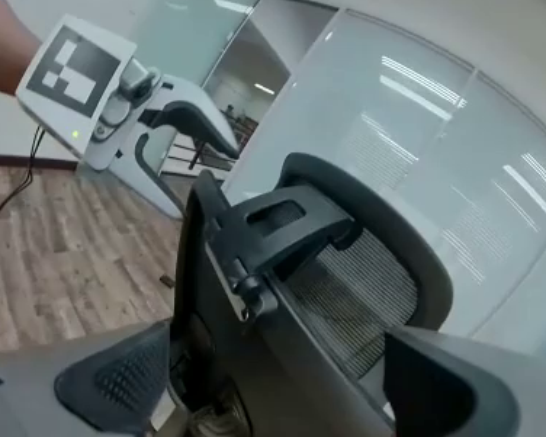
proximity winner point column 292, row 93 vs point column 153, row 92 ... point column 153, row 92
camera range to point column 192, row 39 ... 158.0 centimeters
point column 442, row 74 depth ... 112.2 centimeters
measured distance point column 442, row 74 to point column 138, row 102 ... 180.6 centimeters
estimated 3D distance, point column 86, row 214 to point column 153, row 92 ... 157.3 centimeters
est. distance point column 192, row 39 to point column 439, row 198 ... 232.2 centimeters
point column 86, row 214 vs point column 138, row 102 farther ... point column 86, row 214
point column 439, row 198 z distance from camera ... 119.9 centimeters
